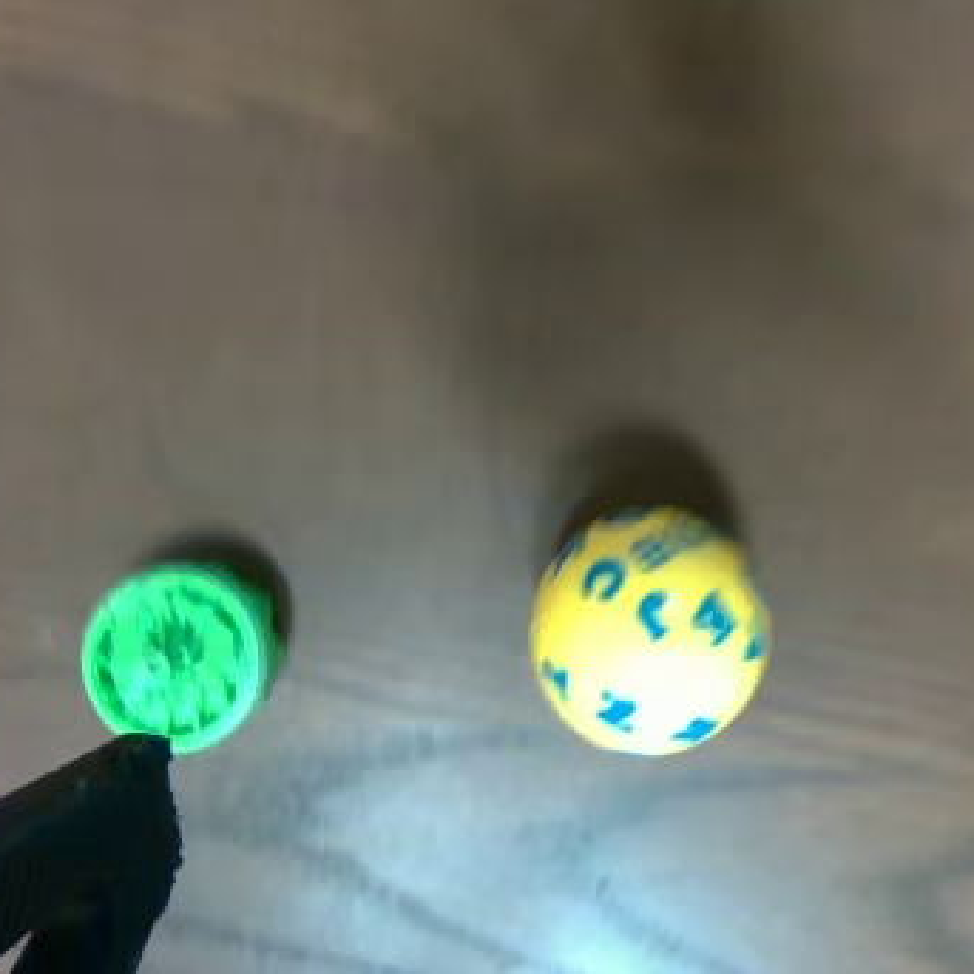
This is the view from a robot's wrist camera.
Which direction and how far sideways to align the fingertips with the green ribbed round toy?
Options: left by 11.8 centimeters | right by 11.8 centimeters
left by 11.8 centimeters
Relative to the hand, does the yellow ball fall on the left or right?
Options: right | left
right
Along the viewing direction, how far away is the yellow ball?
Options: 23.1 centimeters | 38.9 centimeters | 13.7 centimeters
23.1 centimeters
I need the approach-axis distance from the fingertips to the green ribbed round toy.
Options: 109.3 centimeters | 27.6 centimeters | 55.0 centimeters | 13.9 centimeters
13.9 centimeters
